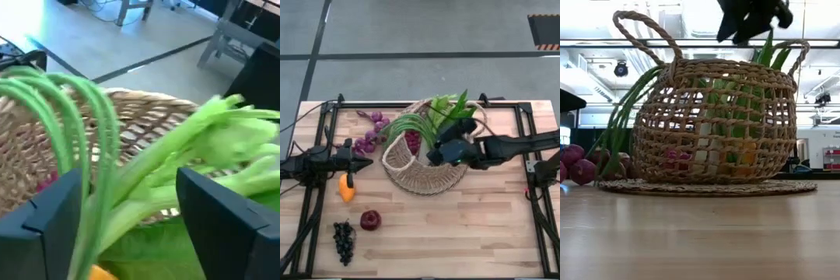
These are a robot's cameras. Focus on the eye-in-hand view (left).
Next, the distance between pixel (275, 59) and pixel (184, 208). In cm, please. 275.5 centimetres
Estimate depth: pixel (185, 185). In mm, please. 99 millimetres
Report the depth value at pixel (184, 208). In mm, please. 101 millimetres
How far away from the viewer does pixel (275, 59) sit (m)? 2.454 metres
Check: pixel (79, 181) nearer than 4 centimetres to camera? no
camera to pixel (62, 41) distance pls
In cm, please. 277.9 centimetres
